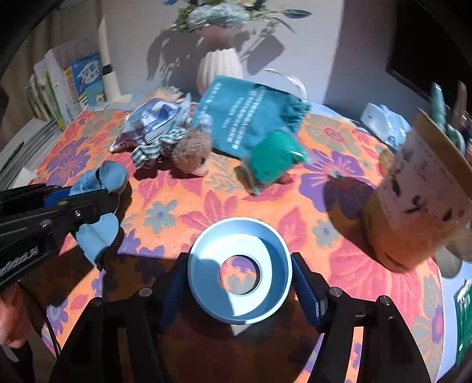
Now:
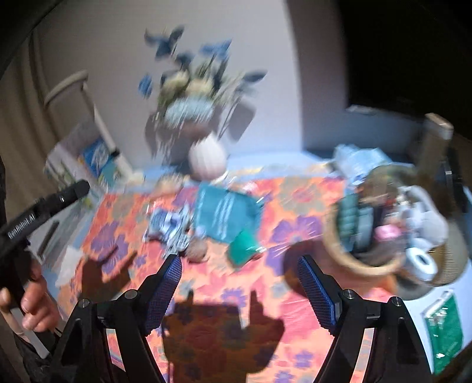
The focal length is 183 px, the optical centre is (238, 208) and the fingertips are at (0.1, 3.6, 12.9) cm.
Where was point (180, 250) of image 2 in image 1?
[167, 144]
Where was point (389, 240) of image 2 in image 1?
out of view
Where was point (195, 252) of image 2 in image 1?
[193, 145]
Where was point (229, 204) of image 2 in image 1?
[255, 101]
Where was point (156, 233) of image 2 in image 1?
[133, 129]
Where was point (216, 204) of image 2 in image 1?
[235, 100]
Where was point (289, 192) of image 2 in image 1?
[319, 127]
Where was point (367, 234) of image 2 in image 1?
[464, 149]
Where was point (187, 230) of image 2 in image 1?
[182, 126]
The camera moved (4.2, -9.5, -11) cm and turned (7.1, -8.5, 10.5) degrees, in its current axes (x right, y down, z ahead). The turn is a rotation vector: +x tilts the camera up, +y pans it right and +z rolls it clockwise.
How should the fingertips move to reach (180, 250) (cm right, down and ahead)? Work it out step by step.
In image 1: (167, 144)
Lens distortion: too large to triangulate
Estimated depth ≈ 27.4 cm
Right of the camera ≈ -9.1 cm
Down from the camera ≈ 6.6 cm
Offset = (right, down, depth) - fingertips = (-9.1, 6.6, 27.4) - (0.1, 3.6, 12.9) = (-9.2, 3.0, 14.5) cm
Between the fingers? no
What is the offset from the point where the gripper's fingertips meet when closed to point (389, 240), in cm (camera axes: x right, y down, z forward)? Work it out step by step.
In image 1: out of view, so can't triangulate
Estimated depth ≈ 12.0 cm
Right of the camera ≈ 13.6 cm
Down from the camera ≈ 2.9 cm
Offset = (right, down, depth) - fingertips = (13.6, 2.9, 12.0) - (0.1, 3.6, 12.9) = (13.5, -0.7, -0.9) cm
Between the fingers? no
